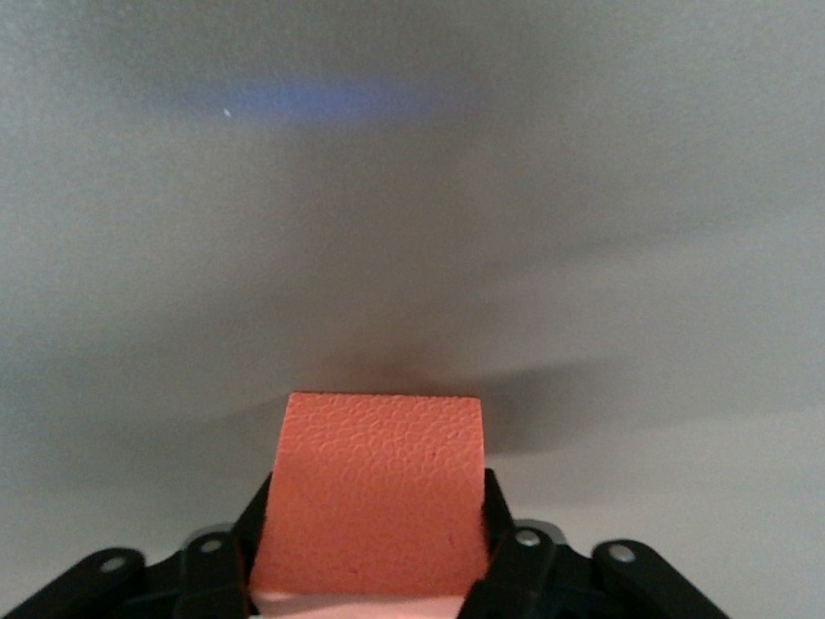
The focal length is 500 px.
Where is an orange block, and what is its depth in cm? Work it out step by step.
Pixel: (377, 493)
Edges: (269, 493), (482, 495)
Apparent size = √((482 − 269)² + (495 − 493)²) = 213 px
Actual size ≈ 5.6 cm
Depth = focal length × actual size / apparent size = 500 × 5.6 / 213 = 13.1 cm
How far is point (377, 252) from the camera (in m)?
0.120
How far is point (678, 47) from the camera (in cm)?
9.2
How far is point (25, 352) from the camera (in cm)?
14.2
